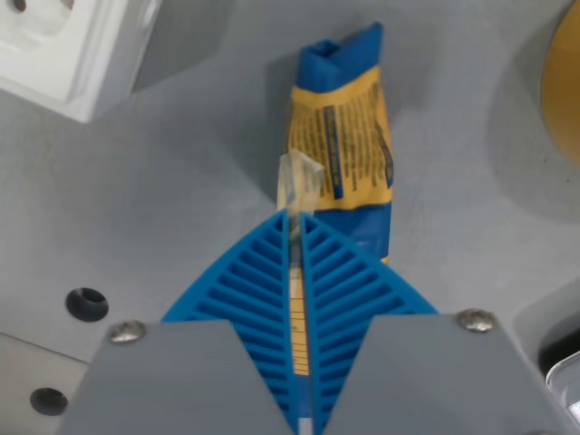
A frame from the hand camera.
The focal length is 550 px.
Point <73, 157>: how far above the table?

Approx. 0.0 inches

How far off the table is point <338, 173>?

Approx. 1.2 inches

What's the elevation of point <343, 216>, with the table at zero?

Approx. 1.2 inches

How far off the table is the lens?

Approx. 7.8 inches

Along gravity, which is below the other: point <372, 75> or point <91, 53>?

Point <372, 75>

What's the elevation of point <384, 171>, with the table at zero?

Approx. 1.2 inches

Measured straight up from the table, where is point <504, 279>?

Approx. 0.0 inches

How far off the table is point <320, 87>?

Approx. 0.9 inches

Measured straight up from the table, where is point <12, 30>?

Approx. 1.6 inches

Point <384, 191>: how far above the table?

Approx. 1.2 inches

